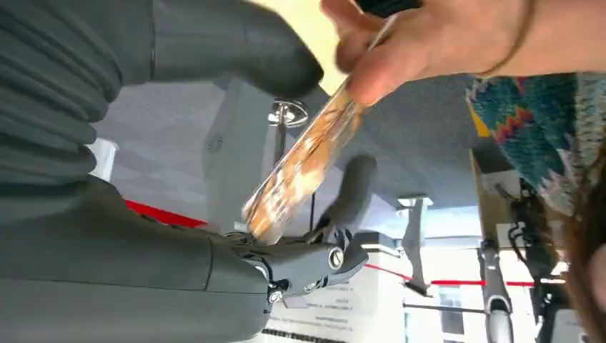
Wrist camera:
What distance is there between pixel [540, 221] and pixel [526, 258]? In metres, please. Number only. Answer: 0.20
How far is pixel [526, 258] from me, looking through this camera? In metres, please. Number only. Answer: 1.50
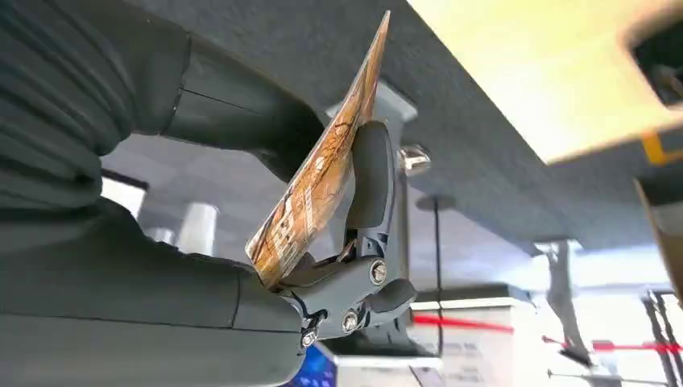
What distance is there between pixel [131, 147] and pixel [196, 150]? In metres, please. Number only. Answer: 0.38
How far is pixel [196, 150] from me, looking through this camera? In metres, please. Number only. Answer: 2.04
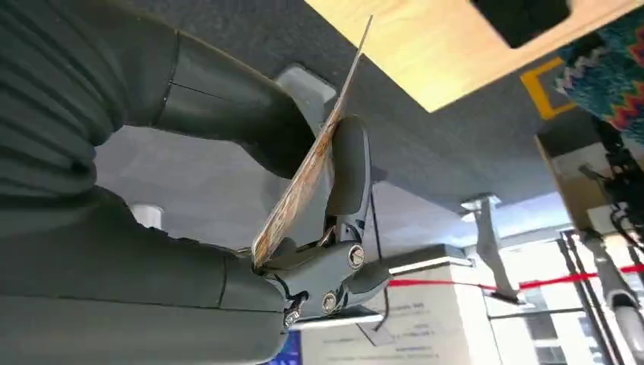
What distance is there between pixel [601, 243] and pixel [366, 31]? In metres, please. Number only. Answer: 1.73
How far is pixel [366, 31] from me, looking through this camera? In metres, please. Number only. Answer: 0.37
